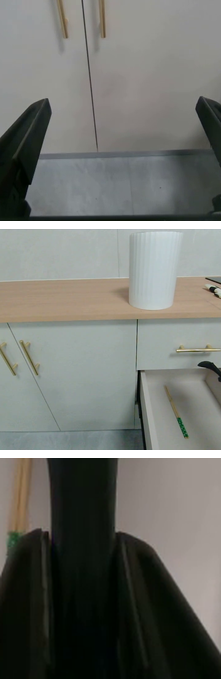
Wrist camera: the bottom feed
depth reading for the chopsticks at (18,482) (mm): 419
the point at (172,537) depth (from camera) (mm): 431
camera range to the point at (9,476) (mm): 422
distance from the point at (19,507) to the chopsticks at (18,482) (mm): 23
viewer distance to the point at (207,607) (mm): 427
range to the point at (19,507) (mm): 417
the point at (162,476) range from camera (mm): 435
